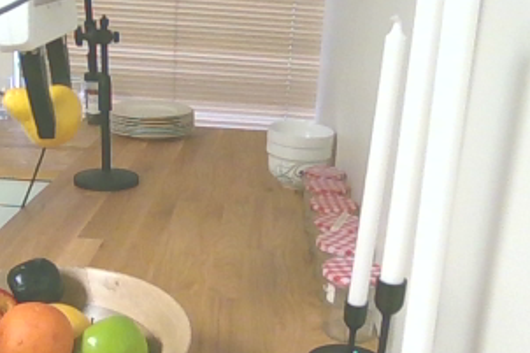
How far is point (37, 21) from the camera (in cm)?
67.3
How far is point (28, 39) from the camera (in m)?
0.65
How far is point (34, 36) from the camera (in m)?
0.66
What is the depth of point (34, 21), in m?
0.66
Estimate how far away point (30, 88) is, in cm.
71.2
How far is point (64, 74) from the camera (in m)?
0.78
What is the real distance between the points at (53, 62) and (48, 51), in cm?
1.3
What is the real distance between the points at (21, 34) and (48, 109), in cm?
10.2
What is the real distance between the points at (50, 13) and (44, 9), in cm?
1.6
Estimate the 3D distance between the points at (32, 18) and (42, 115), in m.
0.11
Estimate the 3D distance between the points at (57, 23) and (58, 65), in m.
0.06
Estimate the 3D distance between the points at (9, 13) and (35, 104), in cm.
11.2
